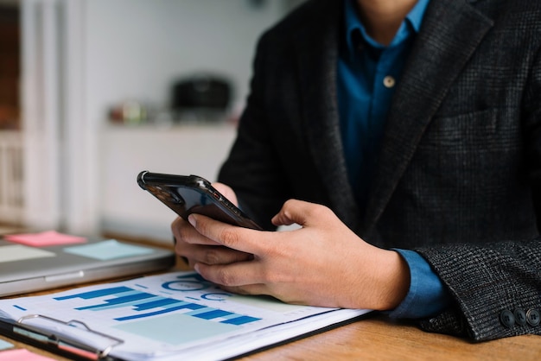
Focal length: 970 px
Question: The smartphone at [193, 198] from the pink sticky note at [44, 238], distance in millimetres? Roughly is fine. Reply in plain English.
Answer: As the crow flies, the smartphone at [193, 198] to the pink sticky note at [44, 238] is 309 mm.

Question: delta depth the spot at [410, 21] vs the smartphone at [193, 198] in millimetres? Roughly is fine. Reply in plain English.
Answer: The depth gap between the smartphone at [193, 198] and the farther spot at [410, 21] is 296 mm.

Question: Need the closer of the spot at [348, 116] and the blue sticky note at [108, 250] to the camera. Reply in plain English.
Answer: Between the spot at [348, 116] and the blue sticky note at [108, 250], the one closer to the camera is the blue sticky note at [108, 250].

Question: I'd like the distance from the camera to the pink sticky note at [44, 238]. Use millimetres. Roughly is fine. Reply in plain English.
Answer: The depth of the pink sticky note at [44, 238] is 1016 mm.

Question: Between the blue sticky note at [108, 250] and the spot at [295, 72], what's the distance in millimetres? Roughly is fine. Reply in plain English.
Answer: From the blue sticky note at [108, 250] to the spot at [295, 72] it is 338 mm.

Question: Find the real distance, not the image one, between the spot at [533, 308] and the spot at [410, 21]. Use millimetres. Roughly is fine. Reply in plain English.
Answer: The distance separating the spot at [533, 308] and the spot at [410, 21] is roughly 407 mm.

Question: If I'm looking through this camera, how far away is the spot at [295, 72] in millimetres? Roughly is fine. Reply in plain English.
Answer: In this image, the depth of the spot at [295, 72] is roughly 1160 mm.

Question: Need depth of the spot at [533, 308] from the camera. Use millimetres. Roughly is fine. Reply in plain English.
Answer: The camera depth at the spot at [533, 308] is 768 mm.

